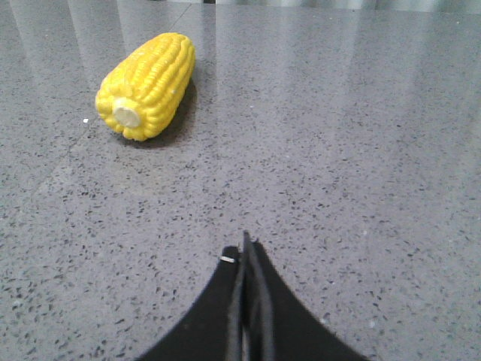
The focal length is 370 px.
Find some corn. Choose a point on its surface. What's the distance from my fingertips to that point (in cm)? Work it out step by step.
Where the fingertips would meet: at (247, 273), depth ≈ 11.7 cm
Corn: at (146, 86), depth ≈ 23.9 cm
Forward = object depth - fingertip depth = 23.9 - 11.7 = 12.2 cm
Right of the fingertips ≈ -6.2 cm
Down from the fingertips ≈ -8.7 cm
Distance = sqrt(forward^2 + right^2 + down^2) = sqrt(12.2^2 + (-6.2)^2 + (-8.7)^2) = 16.2 cm
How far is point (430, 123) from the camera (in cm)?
29.6
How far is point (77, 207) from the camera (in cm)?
20.7
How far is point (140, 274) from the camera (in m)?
0.170
